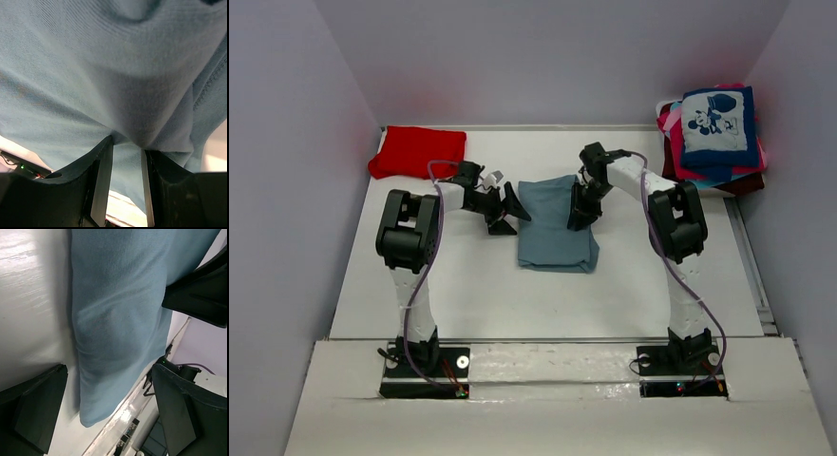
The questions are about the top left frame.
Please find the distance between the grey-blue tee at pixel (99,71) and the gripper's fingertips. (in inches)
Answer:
Around 2.6 in, I'd say.
